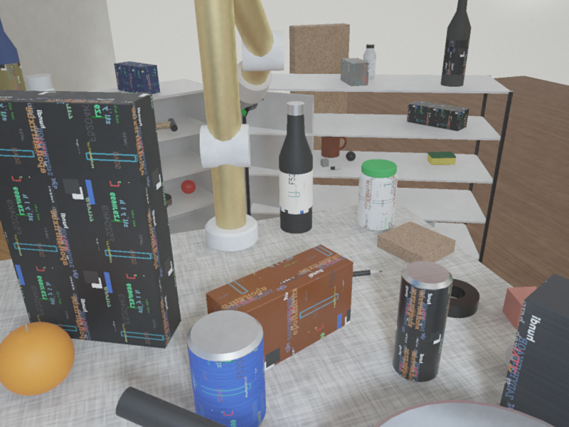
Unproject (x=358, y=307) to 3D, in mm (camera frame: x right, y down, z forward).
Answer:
(104, 132, 689)

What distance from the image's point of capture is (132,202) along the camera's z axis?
533 millimetres

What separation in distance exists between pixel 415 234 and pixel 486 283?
14.3 centimetres

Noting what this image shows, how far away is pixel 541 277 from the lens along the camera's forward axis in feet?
6.66

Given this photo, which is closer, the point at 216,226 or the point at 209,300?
the point at 209,300

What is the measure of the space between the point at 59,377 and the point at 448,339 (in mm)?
464

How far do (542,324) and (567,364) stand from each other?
0.04 metres

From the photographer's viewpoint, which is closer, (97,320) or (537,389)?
(537,389)

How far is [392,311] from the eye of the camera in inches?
26.79

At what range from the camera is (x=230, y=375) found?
45.3cm

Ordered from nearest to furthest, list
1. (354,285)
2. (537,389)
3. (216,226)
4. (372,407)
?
1. (537,389)
2. (372,407)
3. (354,285)
4. (216,226)

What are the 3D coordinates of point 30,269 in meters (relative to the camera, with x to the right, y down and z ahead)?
(-0.310, 0.068, 0.598)

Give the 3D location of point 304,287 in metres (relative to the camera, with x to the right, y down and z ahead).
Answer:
(0.023, 0.087, 0.574)

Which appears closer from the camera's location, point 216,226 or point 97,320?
point 97,320

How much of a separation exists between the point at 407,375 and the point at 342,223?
1.336ft

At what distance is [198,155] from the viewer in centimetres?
207.4

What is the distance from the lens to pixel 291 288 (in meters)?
0.57

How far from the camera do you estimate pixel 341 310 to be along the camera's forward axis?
636 mm

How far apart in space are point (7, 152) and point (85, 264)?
15.0 cm

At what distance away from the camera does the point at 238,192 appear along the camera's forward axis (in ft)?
2.67

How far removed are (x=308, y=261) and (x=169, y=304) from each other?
184mm

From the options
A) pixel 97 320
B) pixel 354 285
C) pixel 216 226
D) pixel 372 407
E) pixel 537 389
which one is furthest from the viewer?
pixel 216 226

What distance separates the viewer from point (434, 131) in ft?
5.72
